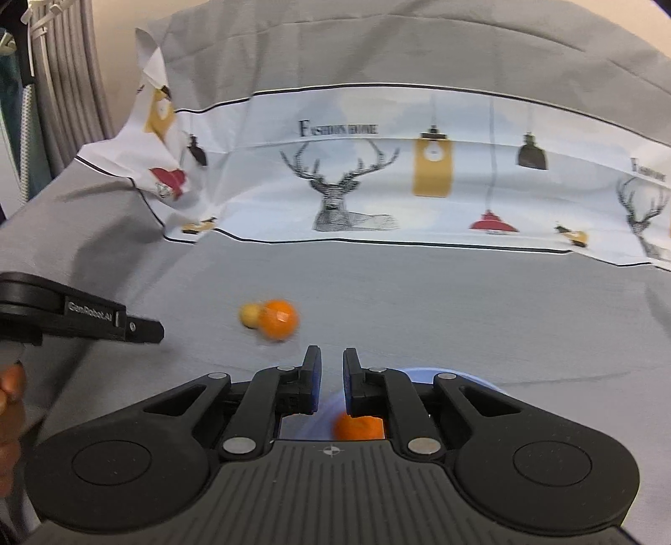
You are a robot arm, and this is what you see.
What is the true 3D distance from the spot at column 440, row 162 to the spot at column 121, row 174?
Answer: That's roughly 47.7 cm.
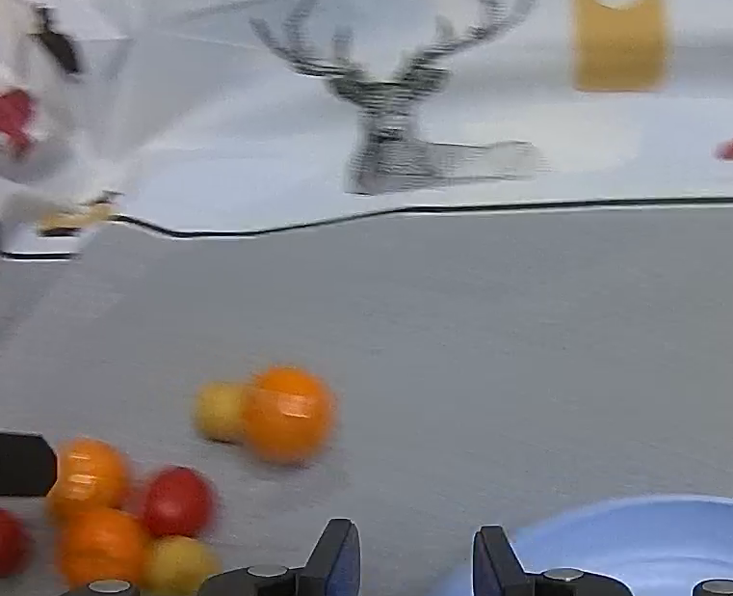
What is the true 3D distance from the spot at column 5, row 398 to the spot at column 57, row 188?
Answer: That's roughly 20.6 cm.
